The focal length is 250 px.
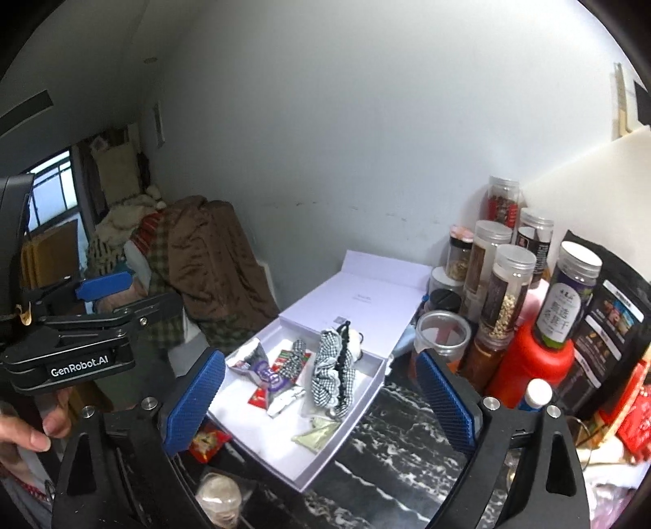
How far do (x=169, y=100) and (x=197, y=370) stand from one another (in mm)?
1871

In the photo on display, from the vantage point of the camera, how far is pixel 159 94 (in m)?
1.224

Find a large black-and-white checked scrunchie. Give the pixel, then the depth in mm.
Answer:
[333,374], 307 mm

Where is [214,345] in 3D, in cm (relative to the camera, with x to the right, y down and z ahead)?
(-38.7, 24.4, 82.9)

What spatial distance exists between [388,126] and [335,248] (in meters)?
0.367

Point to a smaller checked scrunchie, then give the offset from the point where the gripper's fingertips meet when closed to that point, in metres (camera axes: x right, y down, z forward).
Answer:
(295, 360), offset (-0.044, 0.098, 0.266)

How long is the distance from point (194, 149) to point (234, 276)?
0.791 meters

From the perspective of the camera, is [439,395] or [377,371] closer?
[439,395]

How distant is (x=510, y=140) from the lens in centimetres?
28.9

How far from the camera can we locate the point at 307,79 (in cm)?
50.1

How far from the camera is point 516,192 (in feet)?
0.981

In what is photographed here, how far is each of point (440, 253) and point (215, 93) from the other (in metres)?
1.058

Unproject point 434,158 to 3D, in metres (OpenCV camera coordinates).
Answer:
(0.220, -0.233, 0.411)

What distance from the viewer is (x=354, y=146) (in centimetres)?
51.9

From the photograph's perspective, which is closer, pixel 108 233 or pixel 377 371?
pixel 377 371

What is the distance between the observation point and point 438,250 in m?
0.492

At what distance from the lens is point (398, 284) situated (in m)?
0.545

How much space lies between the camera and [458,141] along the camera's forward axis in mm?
361

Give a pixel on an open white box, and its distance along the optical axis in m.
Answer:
[309,464], 0.227 m

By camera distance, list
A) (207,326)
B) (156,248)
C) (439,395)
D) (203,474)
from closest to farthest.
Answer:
1. (439,395)
2. (203,474)
3. (156,248)
4. (207,326)
